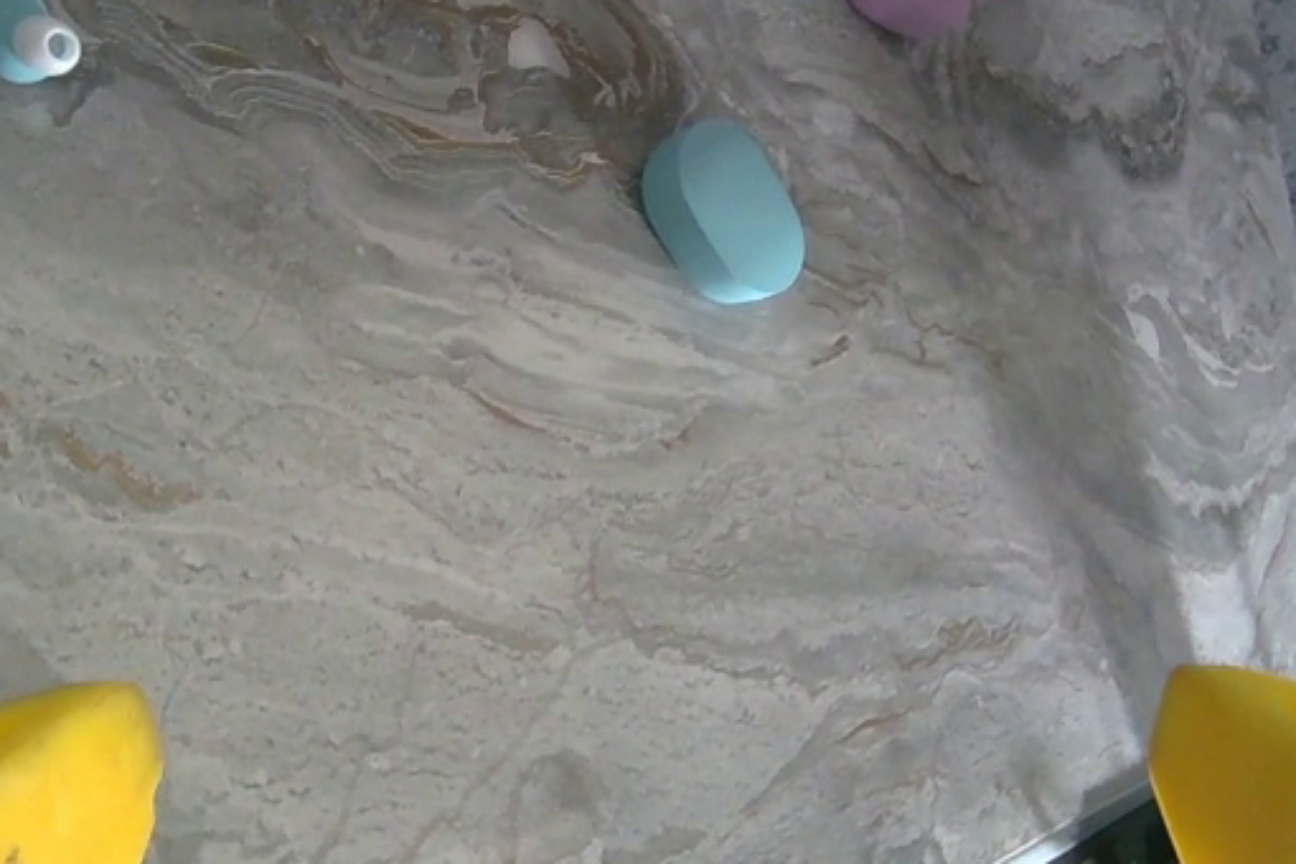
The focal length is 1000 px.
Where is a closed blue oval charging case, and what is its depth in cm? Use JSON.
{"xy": [725, 209], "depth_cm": 30.6}
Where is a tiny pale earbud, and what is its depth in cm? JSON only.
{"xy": [537, 49], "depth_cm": 30.5}
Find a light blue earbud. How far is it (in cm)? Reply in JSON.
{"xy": [19, 29], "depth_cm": 20.5}
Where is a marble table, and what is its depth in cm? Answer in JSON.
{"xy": [573, 580], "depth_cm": 28.3}
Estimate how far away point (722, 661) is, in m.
0.311
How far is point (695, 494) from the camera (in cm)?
31.5
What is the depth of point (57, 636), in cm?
20.6
